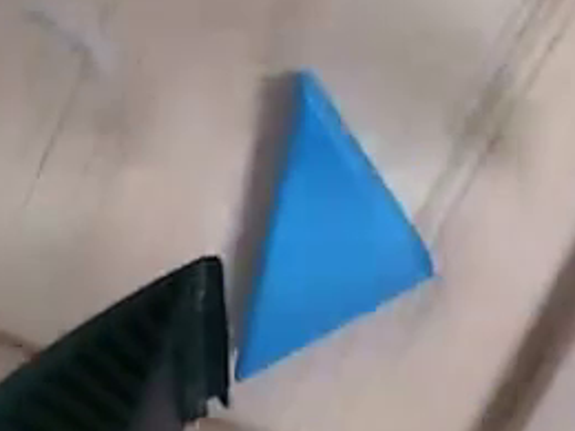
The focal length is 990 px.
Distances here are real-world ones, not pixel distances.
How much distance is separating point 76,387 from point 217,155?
0.150 ft

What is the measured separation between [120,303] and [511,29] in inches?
2.39

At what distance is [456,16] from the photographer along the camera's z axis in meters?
0.128

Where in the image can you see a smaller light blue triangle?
(326, 233)

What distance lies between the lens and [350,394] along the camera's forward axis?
0.152 metres

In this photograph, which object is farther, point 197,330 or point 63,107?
point 63,107

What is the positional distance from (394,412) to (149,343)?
0.056m

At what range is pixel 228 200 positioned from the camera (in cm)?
14.1

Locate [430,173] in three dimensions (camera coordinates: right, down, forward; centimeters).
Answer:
(2.0, -0.6, 13.7)

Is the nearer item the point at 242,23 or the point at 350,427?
the point at 242,23

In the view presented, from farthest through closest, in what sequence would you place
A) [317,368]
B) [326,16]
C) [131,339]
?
[317,368] → [326,16] → [131,339]

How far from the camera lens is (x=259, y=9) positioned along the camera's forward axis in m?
0.129

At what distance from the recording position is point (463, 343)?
0.484 ft

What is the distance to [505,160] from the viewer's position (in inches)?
5.34

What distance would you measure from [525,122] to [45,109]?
0.065 meters

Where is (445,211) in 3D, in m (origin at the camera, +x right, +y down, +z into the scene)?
(0.022, -0.001, 0.139)

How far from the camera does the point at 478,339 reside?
0.147 meters

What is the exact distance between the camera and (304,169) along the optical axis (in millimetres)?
136
